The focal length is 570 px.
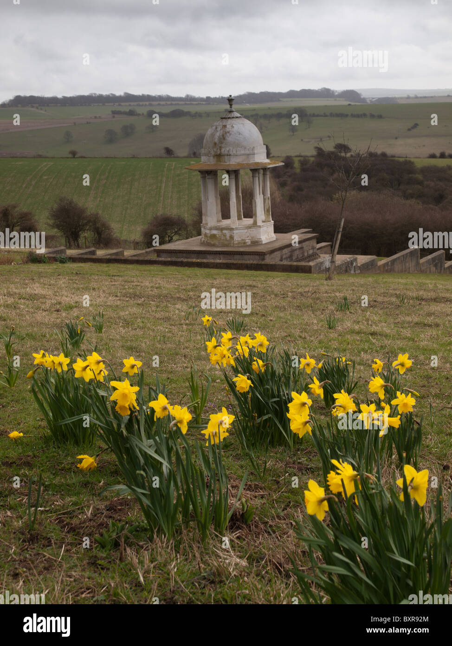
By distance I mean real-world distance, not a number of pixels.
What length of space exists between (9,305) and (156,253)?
12620mm

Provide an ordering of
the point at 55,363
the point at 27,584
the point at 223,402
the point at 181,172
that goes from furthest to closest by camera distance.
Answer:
the point at 181,172 → the point at 223,402 → the point at 55,363 → the point at 27,584

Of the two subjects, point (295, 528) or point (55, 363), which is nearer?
point (295, 528)

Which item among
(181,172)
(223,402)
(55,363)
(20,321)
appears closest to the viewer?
(55,363)

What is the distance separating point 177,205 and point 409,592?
184 feet

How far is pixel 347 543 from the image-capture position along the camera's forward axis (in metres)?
1.81

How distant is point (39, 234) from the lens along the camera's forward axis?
30156 millimetres

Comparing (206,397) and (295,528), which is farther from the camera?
(206,397)

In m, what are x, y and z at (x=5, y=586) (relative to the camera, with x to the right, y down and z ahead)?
(-0.90, 1.07, 2.32)

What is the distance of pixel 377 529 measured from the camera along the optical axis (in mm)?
1896

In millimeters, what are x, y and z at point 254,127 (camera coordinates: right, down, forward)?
(1014, -6930, 20250)

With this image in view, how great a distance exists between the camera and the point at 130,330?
7.23m

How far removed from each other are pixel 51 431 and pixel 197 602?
5.94 feet

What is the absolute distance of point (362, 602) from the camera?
6.05 feet

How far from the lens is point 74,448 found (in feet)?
12.1

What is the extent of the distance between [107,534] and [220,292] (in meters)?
8.50

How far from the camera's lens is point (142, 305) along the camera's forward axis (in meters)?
9.29

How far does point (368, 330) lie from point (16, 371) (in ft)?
14.3

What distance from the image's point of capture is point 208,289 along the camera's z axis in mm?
11477

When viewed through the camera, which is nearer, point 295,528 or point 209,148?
point 295,528

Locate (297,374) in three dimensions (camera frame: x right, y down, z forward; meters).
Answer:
(0.47, 0.34, 3.78)

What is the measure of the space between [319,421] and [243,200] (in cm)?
4027

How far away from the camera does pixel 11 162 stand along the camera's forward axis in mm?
69438
